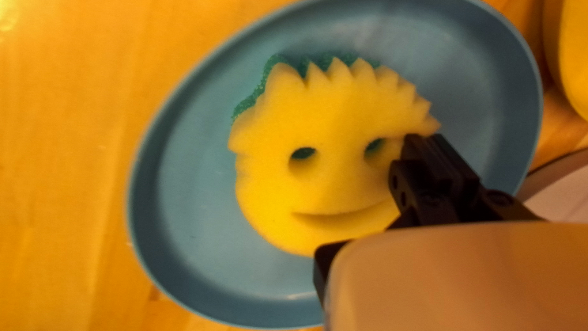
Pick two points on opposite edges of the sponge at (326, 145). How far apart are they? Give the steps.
Real size ≈ 10.1 cm
Edges: (280, 249), (365, 60)
Apparent size = √((365 - 280)² + (249 - 60)²) = 207 px
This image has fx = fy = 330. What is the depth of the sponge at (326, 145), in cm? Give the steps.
Distance from the camera = focal length · real size / apparent size = 330 · 10.1 / 207 = 16.1 cm
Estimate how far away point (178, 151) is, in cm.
17.2
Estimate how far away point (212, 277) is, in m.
0.23
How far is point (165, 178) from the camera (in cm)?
17.9
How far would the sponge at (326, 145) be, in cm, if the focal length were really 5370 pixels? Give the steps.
Distance from the camera = focal length · real size / apparent size = 5370 · 10.1 / 207 = 262.0 cm
